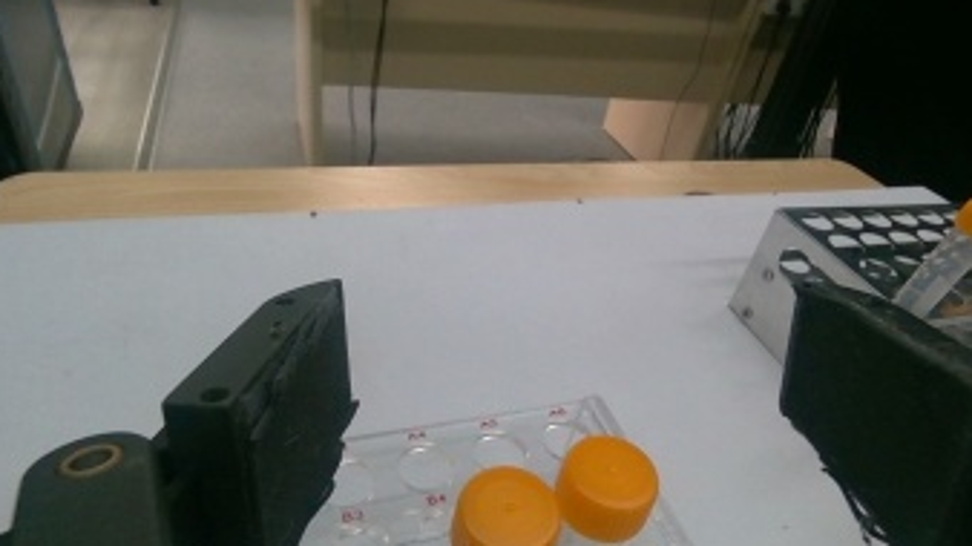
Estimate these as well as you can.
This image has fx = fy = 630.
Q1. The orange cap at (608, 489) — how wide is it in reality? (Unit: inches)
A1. 0.7

